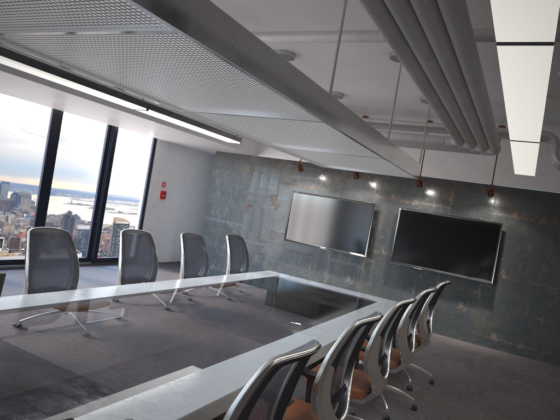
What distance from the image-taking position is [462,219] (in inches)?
306

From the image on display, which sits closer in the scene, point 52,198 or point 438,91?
point 438,91

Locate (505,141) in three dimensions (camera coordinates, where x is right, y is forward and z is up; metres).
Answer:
(3.57, 7.67, 1.09)

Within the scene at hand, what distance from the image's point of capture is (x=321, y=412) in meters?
2.57

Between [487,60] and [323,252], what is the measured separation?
16.4ft

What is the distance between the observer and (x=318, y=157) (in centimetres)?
590

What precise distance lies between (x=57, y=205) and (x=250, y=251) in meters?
3.61

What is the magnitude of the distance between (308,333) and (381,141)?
200 centimetres

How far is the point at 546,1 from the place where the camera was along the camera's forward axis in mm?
1541

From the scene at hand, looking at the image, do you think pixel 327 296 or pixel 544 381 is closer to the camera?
pixel 327 296

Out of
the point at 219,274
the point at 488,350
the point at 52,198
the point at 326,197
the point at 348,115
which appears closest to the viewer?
the point at 348,115

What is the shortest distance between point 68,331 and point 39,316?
1.04 feet

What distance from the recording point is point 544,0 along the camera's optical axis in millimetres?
1536

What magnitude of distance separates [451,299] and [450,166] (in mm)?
2186

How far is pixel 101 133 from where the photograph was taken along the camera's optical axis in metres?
8.65

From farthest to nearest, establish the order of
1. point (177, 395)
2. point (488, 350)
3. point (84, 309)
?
point (488, 350) > point (84, 309) > point (177, 395)

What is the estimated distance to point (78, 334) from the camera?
9.10 ft

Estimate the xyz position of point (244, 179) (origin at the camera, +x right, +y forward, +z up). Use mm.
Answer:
(-713, 9799, 613)

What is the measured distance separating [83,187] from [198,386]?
23.0 ft

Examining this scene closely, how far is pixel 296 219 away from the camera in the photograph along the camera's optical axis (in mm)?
9087

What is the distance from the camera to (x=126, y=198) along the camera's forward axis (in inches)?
368

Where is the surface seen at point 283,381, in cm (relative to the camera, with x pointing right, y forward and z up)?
(2, 209, -74)

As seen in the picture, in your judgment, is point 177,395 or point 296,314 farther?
point 296,314
